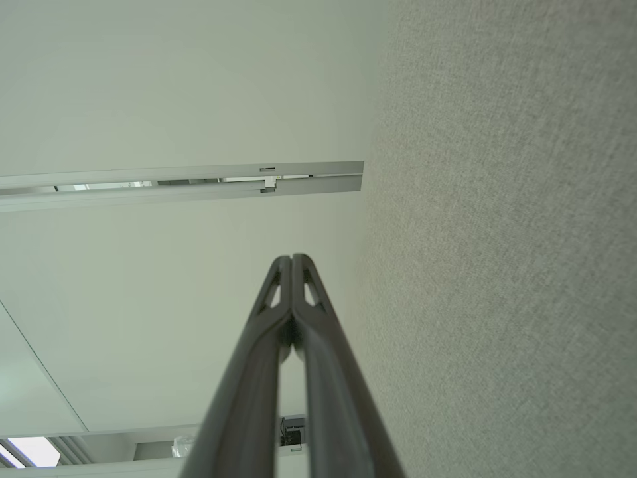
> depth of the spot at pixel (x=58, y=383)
~101.2 cm
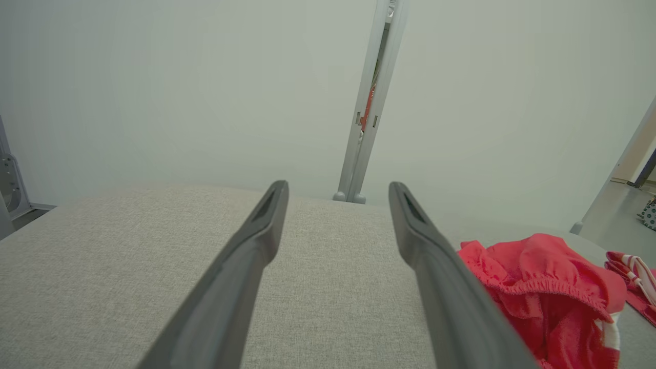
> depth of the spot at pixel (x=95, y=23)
~57.3 cm
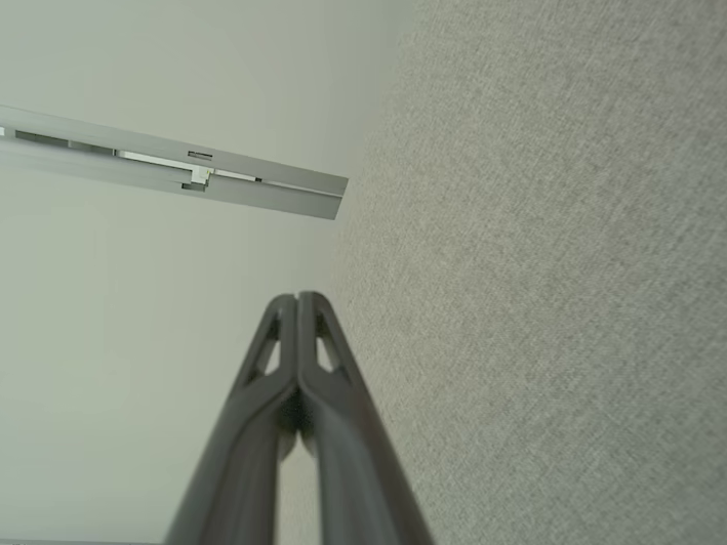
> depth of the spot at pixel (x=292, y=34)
~65.3 cm
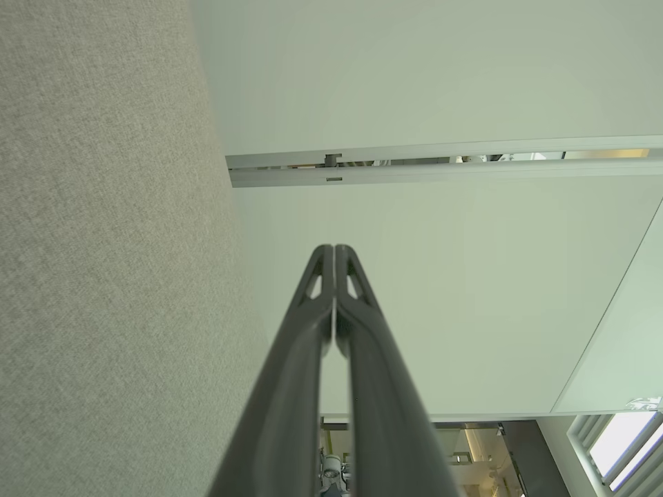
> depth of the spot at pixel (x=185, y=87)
~29.7 cm
